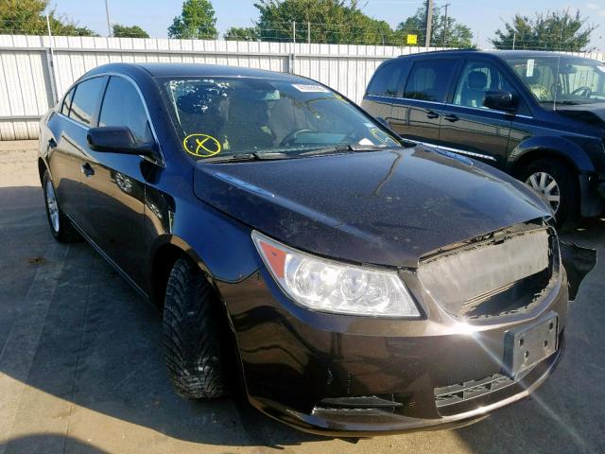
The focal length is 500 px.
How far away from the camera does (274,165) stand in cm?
243

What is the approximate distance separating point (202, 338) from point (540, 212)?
158 cm

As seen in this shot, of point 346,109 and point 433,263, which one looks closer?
point 433,263

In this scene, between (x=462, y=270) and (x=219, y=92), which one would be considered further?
(x=219, y=92)

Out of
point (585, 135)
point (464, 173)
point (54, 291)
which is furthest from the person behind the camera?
point (585, 135)

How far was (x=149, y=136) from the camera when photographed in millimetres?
2619

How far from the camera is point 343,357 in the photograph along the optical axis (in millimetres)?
1668

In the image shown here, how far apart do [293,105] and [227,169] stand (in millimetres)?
976

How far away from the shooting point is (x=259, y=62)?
13172mm

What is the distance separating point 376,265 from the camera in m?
1.71

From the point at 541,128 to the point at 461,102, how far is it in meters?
1.02

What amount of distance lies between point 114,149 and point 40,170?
3032 millimetres

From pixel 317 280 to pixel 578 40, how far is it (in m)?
34.1

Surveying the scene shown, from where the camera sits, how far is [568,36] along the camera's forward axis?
29.4 meters

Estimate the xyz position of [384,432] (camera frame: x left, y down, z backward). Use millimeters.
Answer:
(-285, 715, -1738)

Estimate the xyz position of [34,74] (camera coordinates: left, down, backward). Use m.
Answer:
(6.17, -3.52, -11.51)

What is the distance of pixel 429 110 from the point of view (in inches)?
227

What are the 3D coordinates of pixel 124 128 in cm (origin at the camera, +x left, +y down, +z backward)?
(93, -51, -260)

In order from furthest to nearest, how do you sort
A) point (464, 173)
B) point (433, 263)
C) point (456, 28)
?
point (456, 28) → point (464, 173) → point (433, 263)

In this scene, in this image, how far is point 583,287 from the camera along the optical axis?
368 cm

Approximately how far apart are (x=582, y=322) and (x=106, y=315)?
3066 mm

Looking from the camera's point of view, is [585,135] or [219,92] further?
[585,135]

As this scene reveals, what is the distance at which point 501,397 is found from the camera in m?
1.88
